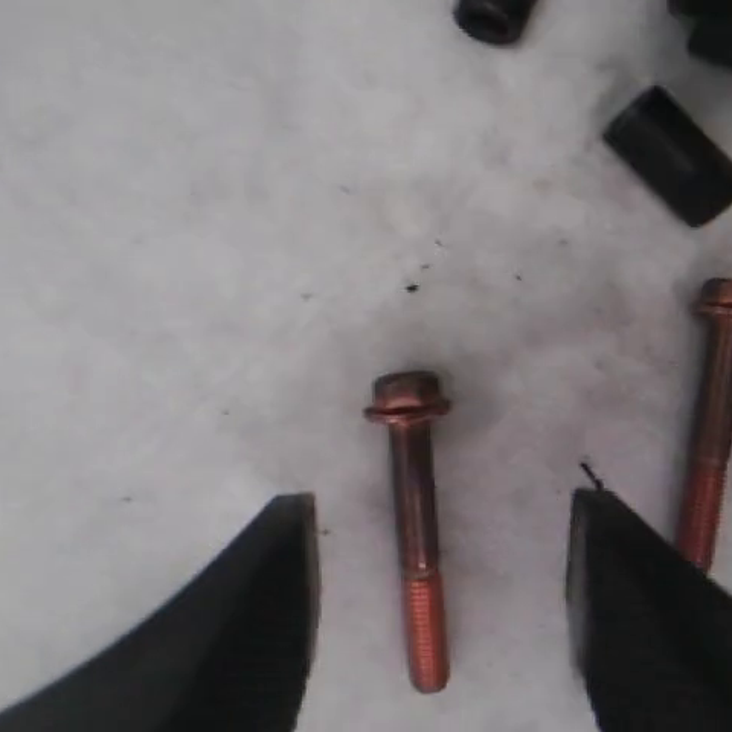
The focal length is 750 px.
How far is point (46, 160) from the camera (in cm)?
17.4
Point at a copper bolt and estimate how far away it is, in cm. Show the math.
Location: (409, 403)
Edges: (405, 636), (407, 372)
Size in the image = √((407 − 405)² + (636 − 372)²) = 264 px
Physical size ≈ 6.3 cm
Distance from the camera = focal length × physical size ÷ size in the image = 750 × 6.3 ÷ 264 = 17.9 cm
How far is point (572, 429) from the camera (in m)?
0.196
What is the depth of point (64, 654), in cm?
17.1
